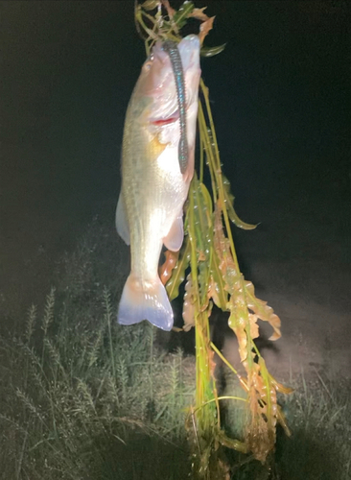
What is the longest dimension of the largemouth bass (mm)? 317 millimetres
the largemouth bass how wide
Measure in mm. 80 millimetres
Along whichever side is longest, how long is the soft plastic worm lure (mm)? 142 millimetres
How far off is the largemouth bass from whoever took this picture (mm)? 743 millimetres
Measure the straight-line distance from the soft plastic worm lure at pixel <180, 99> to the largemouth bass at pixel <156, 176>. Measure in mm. 92 millimetres
